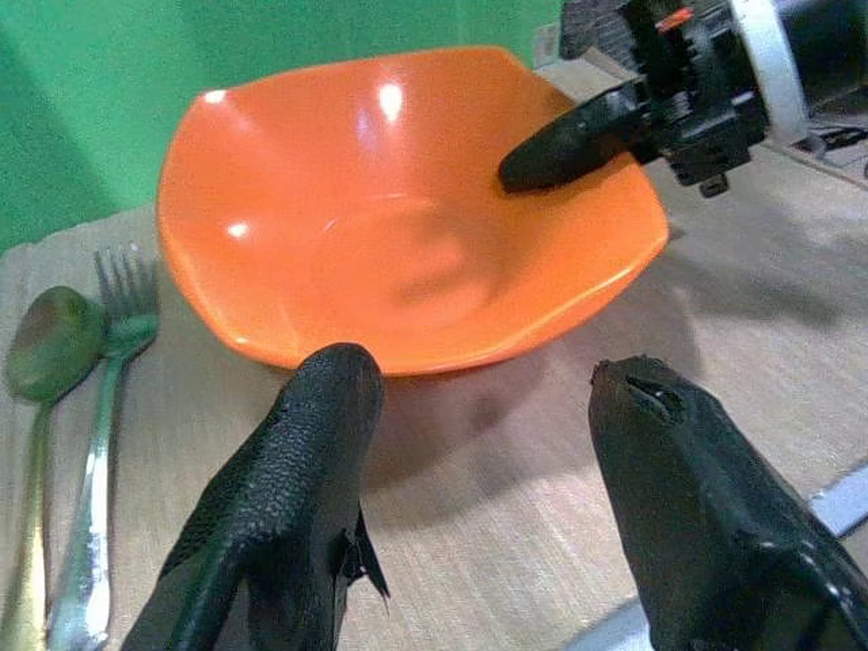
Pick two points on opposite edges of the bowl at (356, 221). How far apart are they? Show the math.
True span ≈ 18.4 cm
Edge pixels: (163, 252), (645, 177)
Span in the image = √((645 − 163)² + (252 − 177)²) = 488 px
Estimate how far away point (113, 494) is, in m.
0.207
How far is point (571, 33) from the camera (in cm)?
42.4
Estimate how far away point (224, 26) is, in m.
0.307
